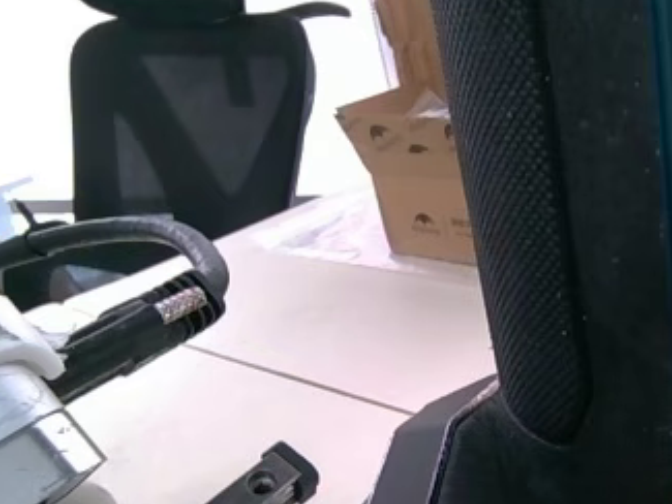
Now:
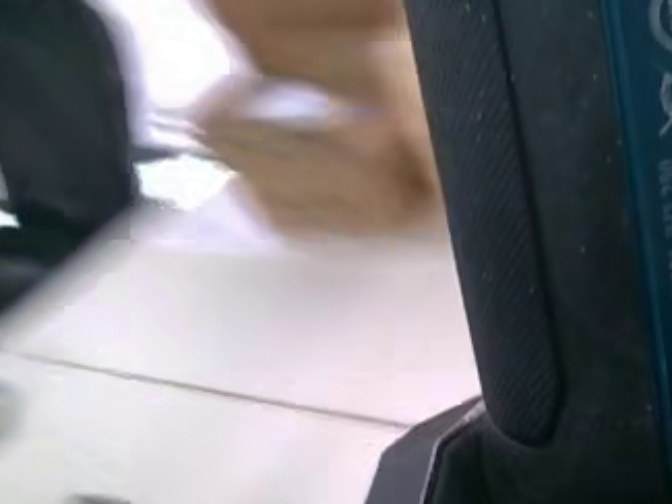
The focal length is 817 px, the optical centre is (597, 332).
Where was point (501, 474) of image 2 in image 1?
on the gripper
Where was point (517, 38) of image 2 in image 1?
on the gripper
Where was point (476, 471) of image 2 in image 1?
on the gripper
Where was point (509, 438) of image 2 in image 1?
on the gripper
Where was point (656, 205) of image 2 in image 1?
moved
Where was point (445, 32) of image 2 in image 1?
on the gripper
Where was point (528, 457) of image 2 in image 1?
on the gripper
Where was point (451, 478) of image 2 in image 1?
on the gripper
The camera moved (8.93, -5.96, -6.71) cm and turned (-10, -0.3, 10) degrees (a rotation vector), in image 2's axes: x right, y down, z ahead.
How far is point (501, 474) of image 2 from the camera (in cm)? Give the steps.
Same point in image 1: it moves with the camera, so can't triangulate
Depth by eye ≈ 8.0 cm
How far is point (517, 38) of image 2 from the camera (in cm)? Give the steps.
Same point in image 1: it moves with the camera, so can't triangulate
Depth by eye ≈ 6.2 cm
